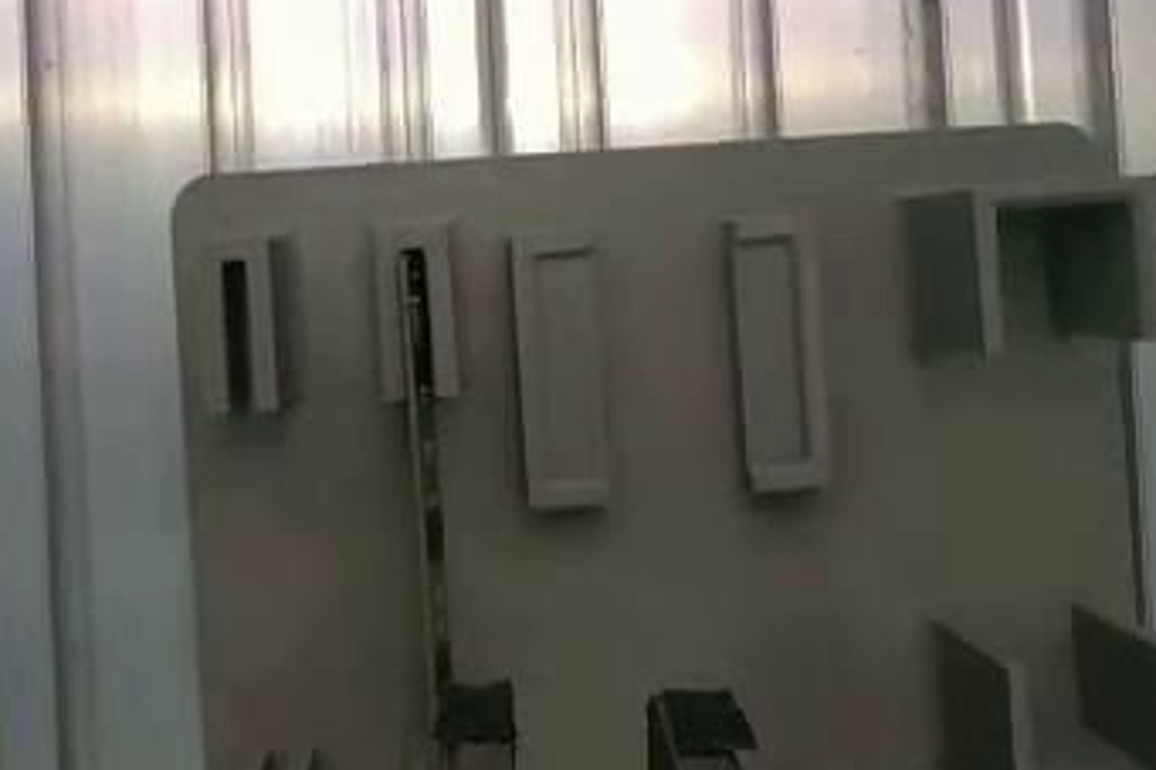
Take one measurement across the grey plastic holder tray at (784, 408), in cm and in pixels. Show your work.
Physical span: about 20.6 cm
Edge pixels: (201, 610), (1134, 550)
Span in the image = sqrt((1134 - 201)^2 + (610 - 550)^2) = 935 px
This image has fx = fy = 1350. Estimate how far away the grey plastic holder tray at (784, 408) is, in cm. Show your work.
Distance = focal length * physical span / span in the image = 1350 * 20.6 / 935 = 29.7 cm
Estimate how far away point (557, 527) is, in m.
0.291
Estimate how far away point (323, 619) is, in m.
0.289
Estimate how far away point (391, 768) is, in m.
0.288
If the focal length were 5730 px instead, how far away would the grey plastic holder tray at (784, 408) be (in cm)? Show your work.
Distance = focal length * physical span / span in the image = 5730 * 20.6 / 935 = 126.2 cm
